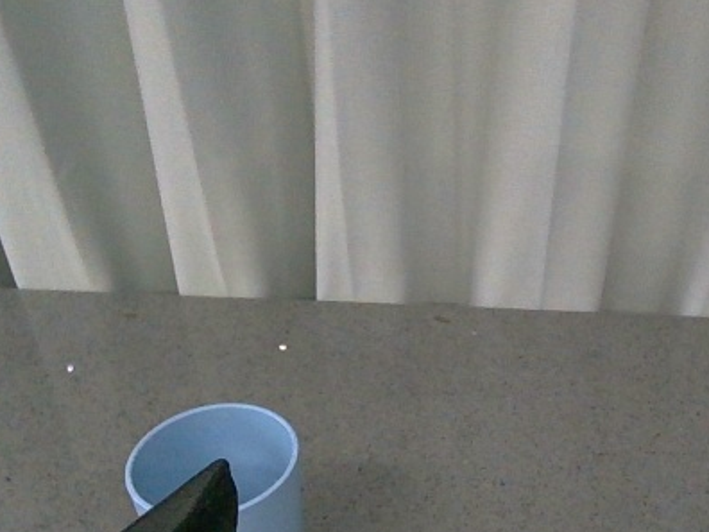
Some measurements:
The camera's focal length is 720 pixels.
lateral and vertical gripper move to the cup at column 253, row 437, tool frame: 11.6 centimetres to the left / 16.2 centimetres down
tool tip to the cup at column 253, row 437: 29.5 centimetres
